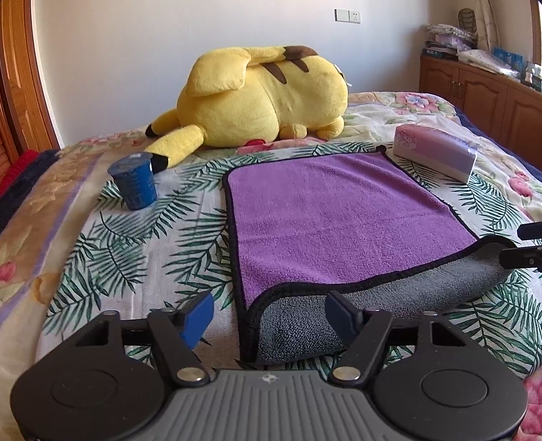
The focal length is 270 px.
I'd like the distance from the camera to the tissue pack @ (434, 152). 37.6 cm
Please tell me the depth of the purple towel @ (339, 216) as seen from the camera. 29.2 cm
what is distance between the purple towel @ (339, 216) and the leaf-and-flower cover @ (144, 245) 22.5 cm
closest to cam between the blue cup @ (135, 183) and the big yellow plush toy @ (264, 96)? the blue cup
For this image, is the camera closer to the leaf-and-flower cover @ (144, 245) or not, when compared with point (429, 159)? yes
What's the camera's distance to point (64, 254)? 28.8 cm
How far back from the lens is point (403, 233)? 26.3 cm
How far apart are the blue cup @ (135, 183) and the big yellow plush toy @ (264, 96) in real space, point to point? 32.3 cm
